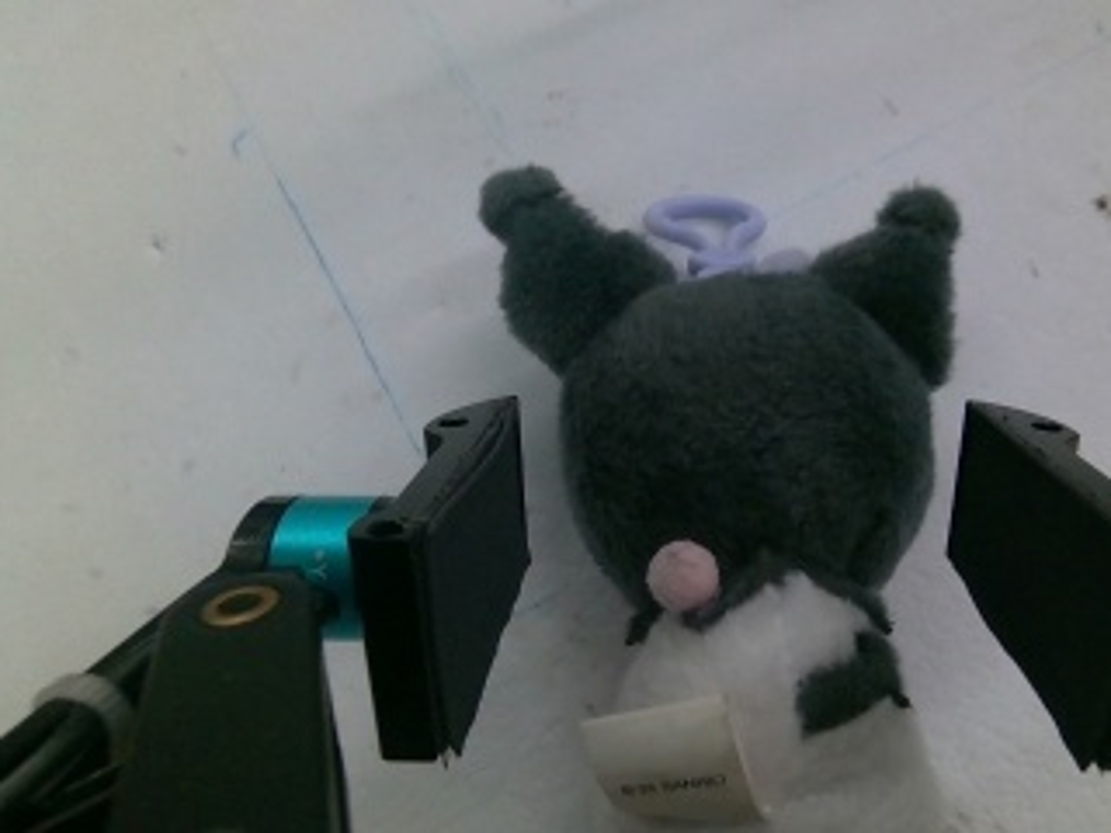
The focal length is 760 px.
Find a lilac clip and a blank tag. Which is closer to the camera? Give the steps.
Lilac clip: at (744, 216), depth ≈ 18.1 cm
Blank tag: at (664, 751), depth ≈ 8.5 cm
Compare the depths: 8.5 < 18.1
Answer: blank tag
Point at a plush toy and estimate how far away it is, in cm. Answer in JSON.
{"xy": [744, 421], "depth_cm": 10.7}
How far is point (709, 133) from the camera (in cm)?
19.1
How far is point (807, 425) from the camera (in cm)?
10.8
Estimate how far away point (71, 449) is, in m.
0.164
